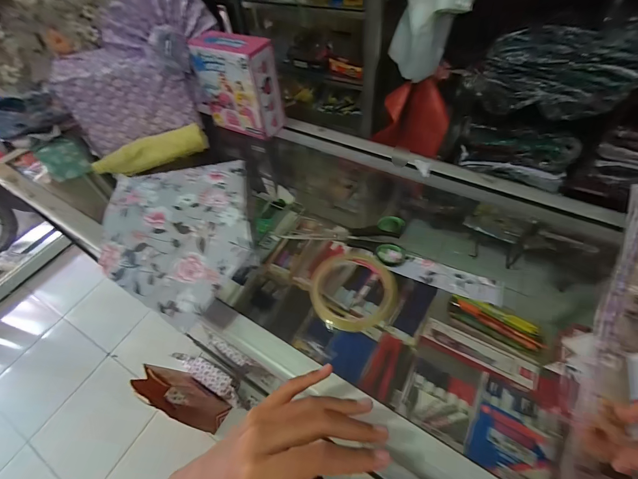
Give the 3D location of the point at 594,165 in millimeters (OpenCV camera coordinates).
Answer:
(911, -246, 982)

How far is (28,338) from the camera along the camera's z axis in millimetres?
1647

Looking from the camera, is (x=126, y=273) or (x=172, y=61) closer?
(x=126, y=273)

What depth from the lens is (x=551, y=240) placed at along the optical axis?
1.222 meters

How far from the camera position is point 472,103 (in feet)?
3.697

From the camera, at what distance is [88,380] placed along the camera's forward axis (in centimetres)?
126.2

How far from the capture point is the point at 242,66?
439 mm

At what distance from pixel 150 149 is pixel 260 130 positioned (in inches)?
7.28

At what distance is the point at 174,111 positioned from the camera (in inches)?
20.83

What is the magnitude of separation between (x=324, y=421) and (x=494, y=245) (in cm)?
160.2

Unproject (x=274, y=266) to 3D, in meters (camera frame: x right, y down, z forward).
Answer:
(-0.090, 0.055, 0.601)

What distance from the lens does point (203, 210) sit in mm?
327

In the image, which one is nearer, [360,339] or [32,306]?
[360,339]

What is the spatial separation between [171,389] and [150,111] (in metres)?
1.009

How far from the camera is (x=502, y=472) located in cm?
37.5

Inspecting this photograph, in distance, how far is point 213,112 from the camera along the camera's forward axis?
55.5 cm

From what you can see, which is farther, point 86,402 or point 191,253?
point 86,402

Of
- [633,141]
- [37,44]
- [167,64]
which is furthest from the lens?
[633,141]

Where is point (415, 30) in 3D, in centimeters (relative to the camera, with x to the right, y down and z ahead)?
(26.3, -57.2, 81.3)

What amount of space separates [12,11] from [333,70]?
2.909ft

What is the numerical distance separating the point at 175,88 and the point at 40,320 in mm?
1905

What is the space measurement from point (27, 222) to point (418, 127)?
2385mm

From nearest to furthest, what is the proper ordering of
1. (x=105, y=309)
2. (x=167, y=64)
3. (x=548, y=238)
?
(x=167, y=64) → (x=548, y=238) → (x=105, y=309)
